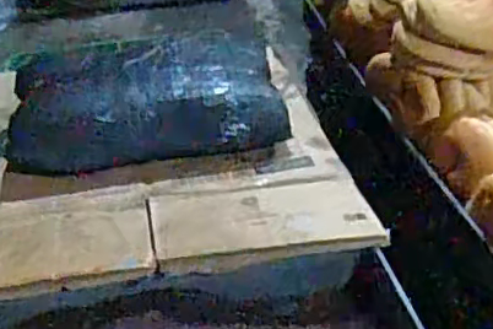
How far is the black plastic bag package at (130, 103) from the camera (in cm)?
93.4
